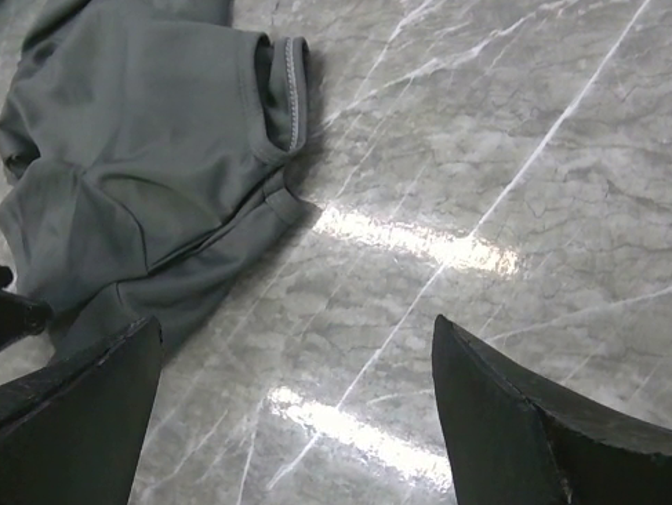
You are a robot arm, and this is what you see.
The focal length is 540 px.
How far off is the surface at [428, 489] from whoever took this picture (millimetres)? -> 253
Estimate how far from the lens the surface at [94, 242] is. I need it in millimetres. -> 353
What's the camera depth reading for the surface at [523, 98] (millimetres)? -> 267
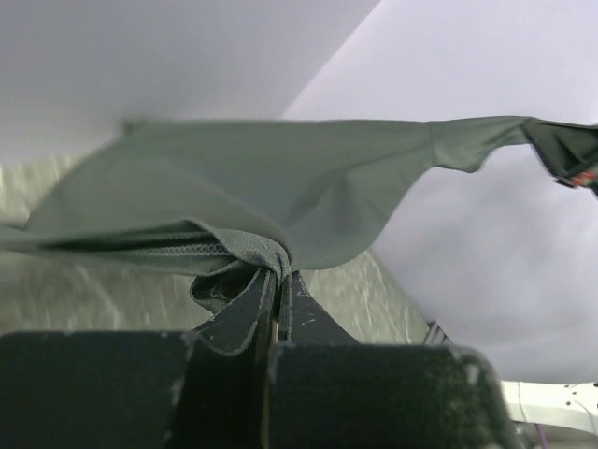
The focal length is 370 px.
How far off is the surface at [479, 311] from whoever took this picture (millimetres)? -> 907
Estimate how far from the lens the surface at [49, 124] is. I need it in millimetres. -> 507
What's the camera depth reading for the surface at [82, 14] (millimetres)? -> 399
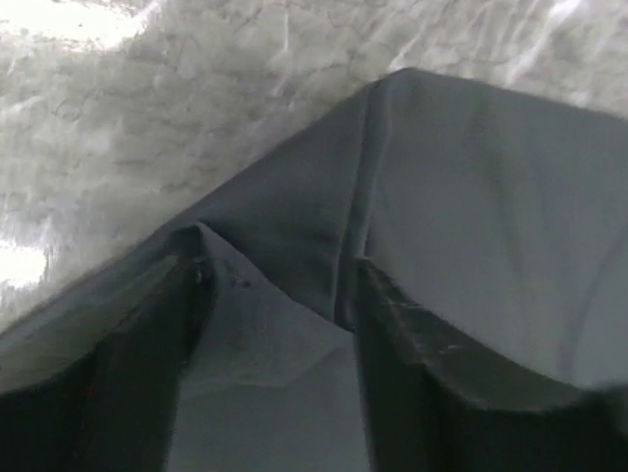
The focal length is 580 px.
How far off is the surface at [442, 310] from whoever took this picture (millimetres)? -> 205
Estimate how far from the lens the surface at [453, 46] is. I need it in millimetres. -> 182
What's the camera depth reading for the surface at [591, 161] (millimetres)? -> 208
